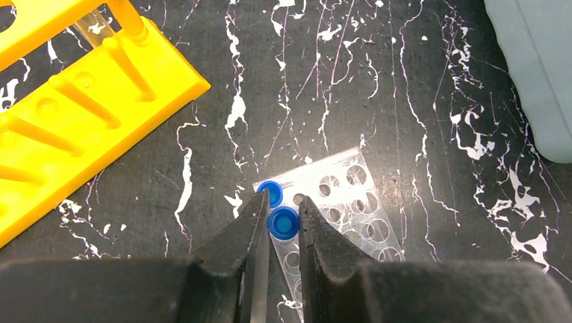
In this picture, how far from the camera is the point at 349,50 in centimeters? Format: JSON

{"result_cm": 27}

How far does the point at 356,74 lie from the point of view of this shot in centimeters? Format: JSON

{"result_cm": 26}

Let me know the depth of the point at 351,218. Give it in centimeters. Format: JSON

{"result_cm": 22}

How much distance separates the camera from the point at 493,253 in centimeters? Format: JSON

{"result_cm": 24}

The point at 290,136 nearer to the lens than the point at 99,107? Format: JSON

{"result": false}

